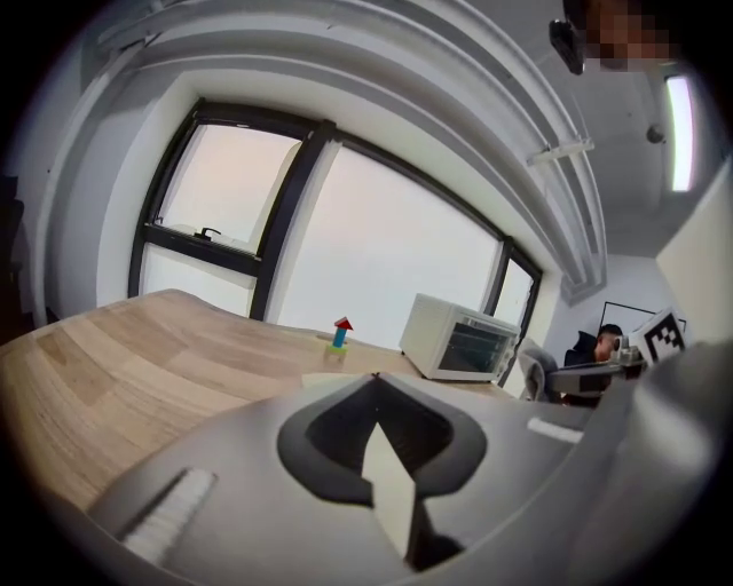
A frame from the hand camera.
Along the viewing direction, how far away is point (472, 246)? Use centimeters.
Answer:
In this image, the depth of point (472, 246) is roughly 122.7cm.
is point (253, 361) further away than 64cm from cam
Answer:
nope
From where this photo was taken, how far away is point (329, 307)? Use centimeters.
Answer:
Along the camera's viewing axis, point (329, 307) is 97.2cm out.
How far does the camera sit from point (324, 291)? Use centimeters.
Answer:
Measured from the camera, point (324, 291) is 95.3cm away.
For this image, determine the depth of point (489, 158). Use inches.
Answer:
Point (489, 158) lies at roughly 31.2in from the camera.
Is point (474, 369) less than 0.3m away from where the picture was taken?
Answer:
nope
